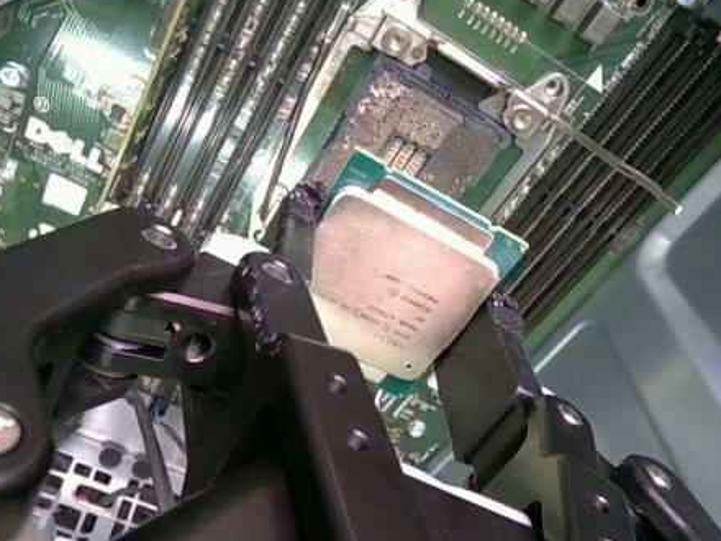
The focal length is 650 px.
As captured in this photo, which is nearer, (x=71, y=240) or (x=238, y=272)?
(x=71, y=240)

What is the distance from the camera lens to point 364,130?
21.3 cm

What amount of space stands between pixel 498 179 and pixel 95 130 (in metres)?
0.135

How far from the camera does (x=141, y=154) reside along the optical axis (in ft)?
0.711

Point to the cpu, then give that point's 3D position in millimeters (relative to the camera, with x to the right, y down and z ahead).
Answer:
(407,290), at (10, 5, 147)

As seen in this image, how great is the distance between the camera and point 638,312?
0.740ft

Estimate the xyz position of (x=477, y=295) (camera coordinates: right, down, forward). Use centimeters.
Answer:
(2.7, 0.6, 14.8)

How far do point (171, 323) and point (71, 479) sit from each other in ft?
0.779

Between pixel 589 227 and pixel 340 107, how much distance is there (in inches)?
3.76

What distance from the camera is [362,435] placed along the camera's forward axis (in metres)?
0.080

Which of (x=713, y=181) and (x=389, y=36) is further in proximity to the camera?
(x=713, y=181)

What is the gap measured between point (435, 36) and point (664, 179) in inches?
3.64

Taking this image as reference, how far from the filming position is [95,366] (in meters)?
0.098

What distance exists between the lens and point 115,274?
9.1cm

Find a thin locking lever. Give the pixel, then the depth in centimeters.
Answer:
[618,168], 22.0 centimeters

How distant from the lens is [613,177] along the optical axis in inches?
8.74

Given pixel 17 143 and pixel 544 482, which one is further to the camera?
pixel 17 143

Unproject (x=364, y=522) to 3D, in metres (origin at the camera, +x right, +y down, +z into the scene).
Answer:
(0.000, 0.026, 0.066)

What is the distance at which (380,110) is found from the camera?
21.0 cm
